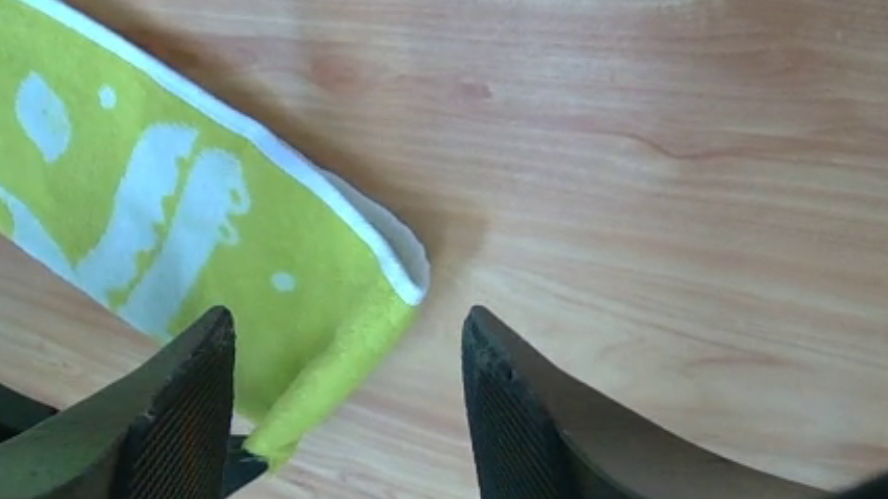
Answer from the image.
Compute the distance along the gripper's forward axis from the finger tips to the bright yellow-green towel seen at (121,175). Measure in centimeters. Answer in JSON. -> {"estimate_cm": 14.1}
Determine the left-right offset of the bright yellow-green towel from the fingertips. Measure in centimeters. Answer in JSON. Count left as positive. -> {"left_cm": 9.3}
